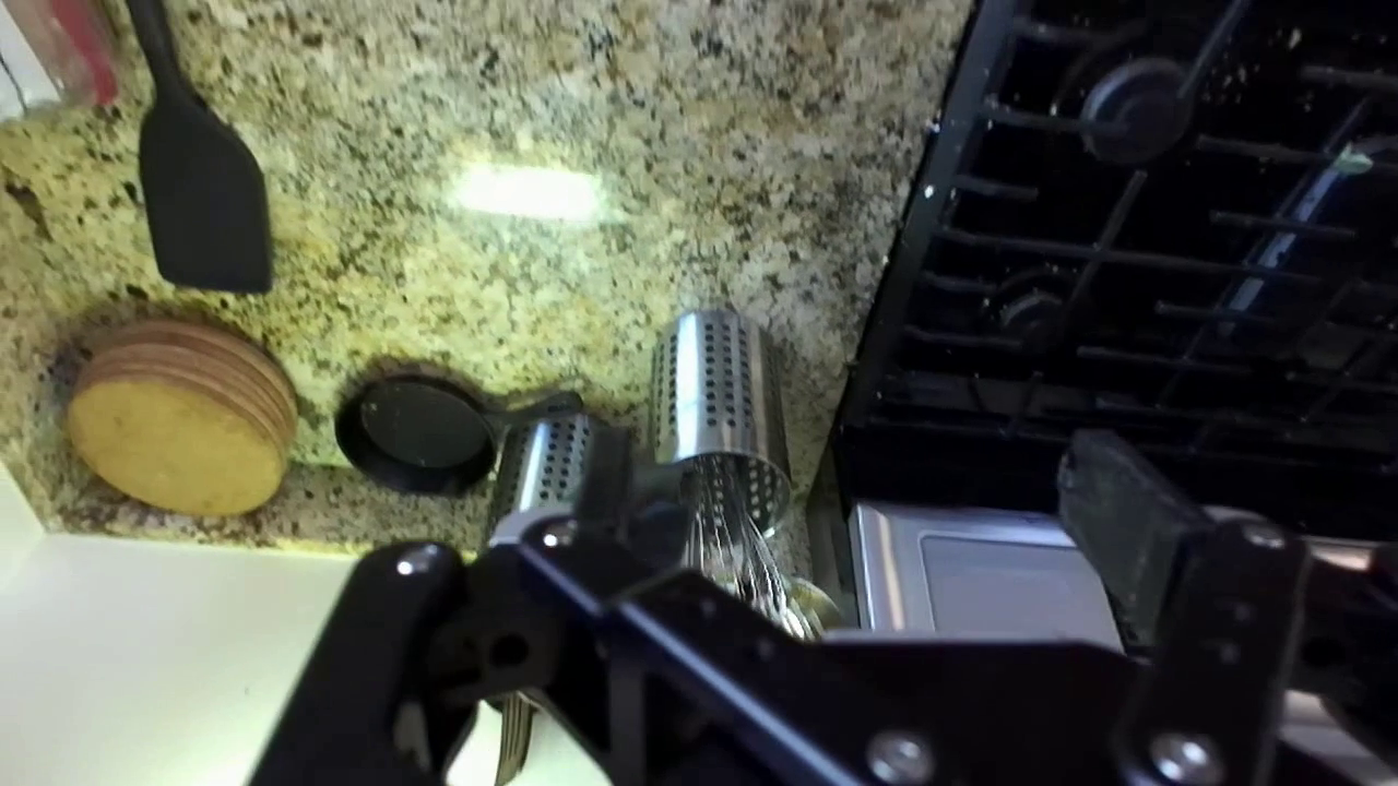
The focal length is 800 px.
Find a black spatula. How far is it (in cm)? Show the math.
Position in the image: (204, 185)
Edge pixels: (139, 153), (242, 141)
Apparent size = √((242 − 139)² + (153 − 141)²) = 104 px
Real size ≈ 8.2 cm
Depth = focal length × real size ÷ apparent size = 800 × 8.2 ÷ 104 = 63.1 cm
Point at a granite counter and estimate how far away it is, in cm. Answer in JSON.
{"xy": [436, 99], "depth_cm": 60.9}
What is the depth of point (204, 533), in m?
0.788
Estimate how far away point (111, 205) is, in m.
0.662
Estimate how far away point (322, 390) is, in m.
0.794
